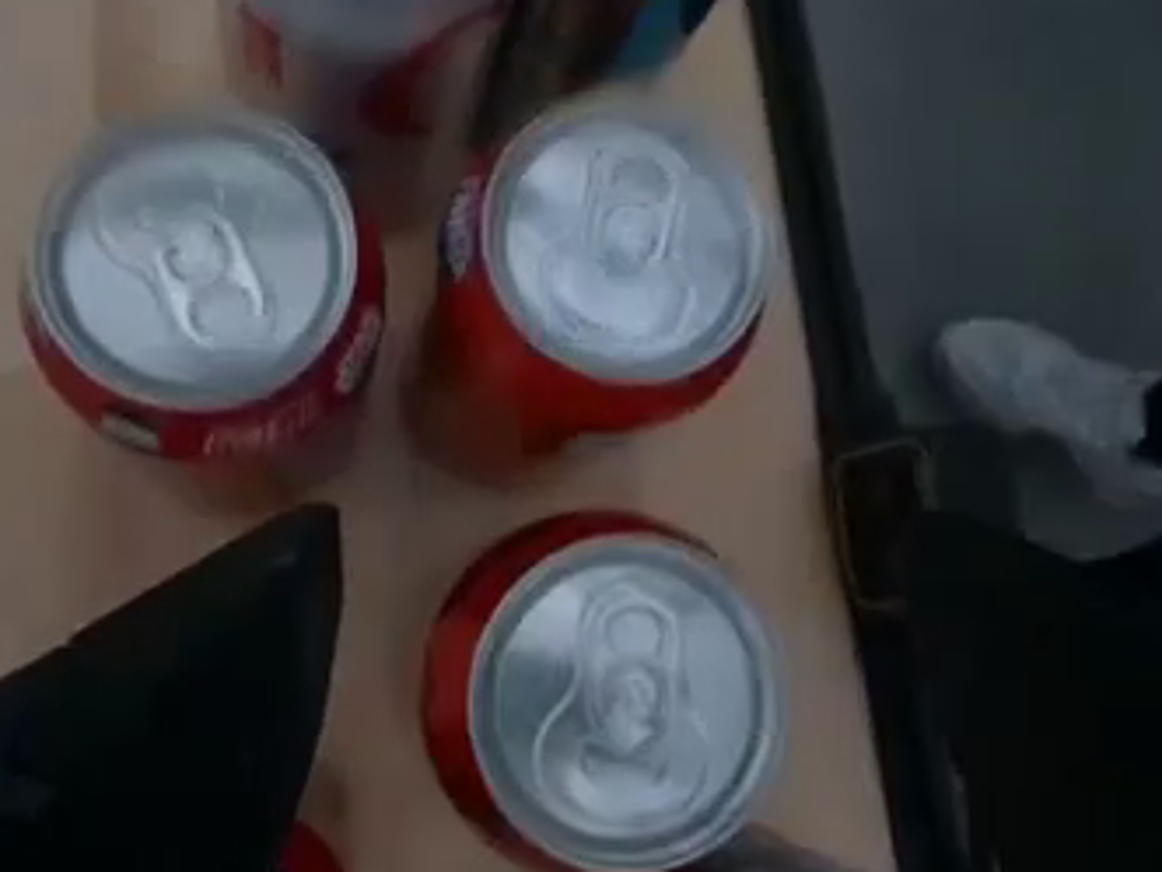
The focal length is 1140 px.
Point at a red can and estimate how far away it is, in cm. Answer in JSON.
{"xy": [621, 702], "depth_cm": 18.8}
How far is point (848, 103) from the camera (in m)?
1.27
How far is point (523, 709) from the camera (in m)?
0.18
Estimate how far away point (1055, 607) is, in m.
0.08
